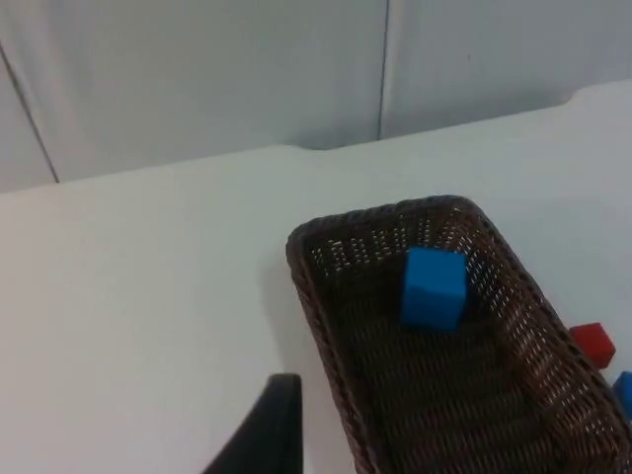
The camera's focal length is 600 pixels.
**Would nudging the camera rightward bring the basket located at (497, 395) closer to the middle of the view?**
Yes

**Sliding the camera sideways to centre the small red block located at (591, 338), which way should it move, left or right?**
Right

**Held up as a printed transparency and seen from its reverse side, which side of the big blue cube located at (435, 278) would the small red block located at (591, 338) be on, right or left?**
Left

